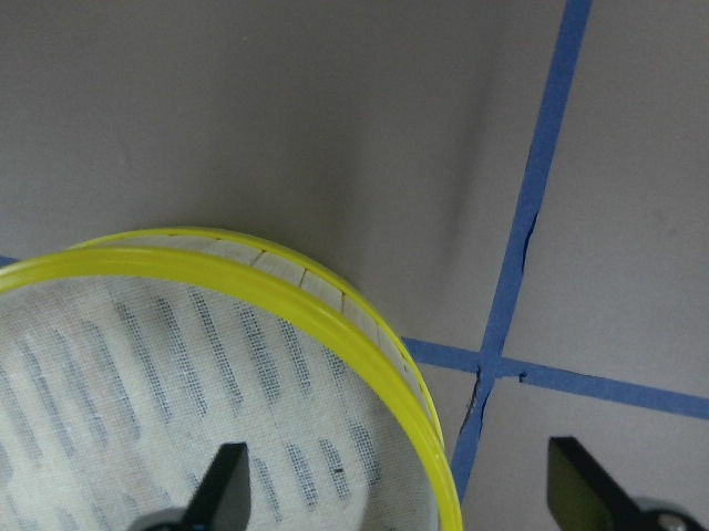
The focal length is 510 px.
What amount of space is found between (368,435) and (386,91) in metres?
0.14

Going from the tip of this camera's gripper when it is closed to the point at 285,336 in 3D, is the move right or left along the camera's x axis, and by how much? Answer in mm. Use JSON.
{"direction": "left", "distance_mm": 39}

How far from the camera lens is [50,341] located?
191 millimetres

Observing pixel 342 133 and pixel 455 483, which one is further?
pixel 455 483

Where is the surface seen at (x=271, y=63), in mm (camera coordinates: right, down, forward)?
(-35, -77, 198)

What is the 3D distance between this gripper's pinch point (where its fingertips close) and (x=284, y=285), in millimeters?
63

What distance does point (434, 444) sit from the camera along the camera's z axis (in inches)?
6.42

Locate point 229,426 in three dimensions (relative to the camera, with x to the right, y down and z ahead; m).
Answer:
(-0.051, 0.064, 0.199)

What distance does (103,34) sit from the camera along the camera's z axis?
19.5 centimetres

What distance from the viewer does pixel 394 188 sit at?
0.21 meters

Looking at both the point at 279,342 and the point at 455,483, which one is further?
the point at 455,483

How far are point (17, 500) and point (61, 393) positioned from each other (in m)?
0.05

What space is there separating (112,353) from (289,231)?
82 mm

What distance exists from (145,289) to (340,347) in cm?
8.1

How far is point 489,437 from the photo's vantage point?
0.23 metres

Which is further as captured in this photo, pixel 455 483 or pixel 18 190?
pixel 455 483

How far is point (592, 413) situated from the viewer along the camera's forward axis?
0.23m

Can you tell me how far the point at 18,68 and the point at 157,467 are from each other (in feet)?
0.54

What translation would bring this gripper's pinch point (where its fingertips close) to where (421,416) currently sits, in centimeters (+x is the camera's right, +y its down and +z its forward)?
(0.8, -1.1, 0.3)

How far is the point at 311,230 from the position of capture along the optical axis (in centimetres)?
21.0

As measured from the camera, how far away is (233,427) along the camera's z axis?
19.9cm

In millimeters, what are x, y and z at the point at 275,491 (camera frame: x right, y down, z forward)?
(-34, 92, 205)

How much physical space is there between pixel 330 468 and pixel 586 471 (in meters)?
0.11

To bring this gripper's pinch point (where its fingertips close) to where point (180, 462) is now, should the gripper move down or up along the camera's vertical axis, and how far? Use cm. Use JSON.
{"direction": "down", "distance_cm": 1.9}

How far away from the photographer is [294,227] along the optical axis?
210 millimetres
